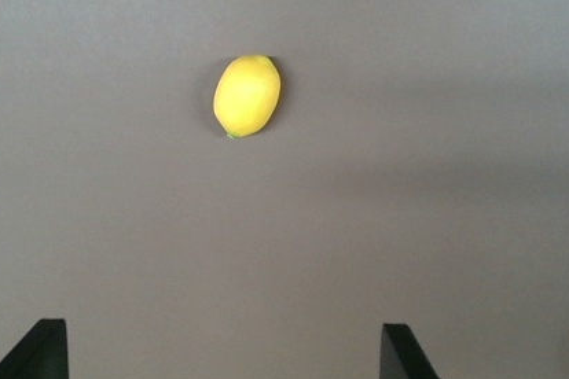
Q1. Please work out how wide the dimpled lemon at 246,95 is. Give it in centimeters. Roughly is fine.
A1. Around 6 cm

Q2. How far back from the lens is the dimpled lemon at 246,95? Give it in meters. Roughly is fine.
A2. Around 0.52 m

